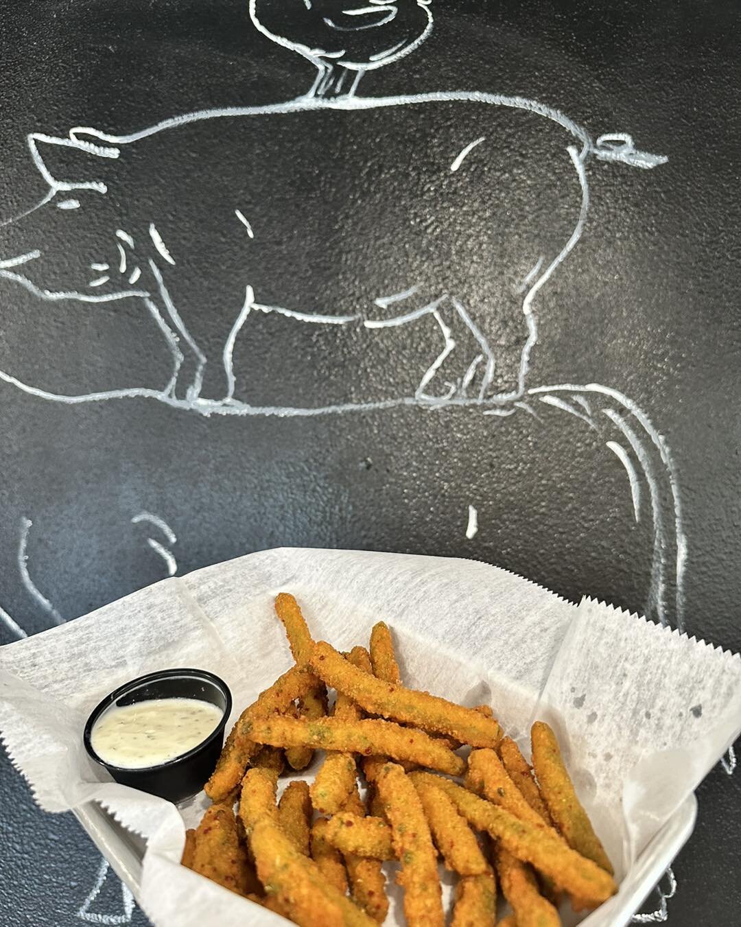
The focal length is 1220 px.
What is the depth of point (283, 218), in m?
0.670
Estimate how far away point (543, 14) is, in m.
0.642
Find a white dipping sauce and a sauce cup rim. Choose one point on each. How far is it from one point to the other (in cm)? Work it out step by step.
White dipping sauce: at (152, 731), depth ≈ 51.8 cm
Sauce cup rim: at (145, 679), depth ≈ 53.7 cm
Difference in the image plane ≈ 1.9 cm
Depth difference = 53.7 − 51.8 = 1.9 cm
Distance = √(difference in the image plane² + depth difference²) = √(1.9² + 1.9²) = 2.7 cm
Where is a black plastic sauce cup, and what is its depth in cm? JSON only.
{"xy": [189, 762], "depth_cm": 49.7}
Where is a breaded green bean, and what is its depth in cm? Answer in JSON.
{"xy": [356, 739], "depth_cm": 48.3}
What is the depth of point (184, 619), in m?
0.575
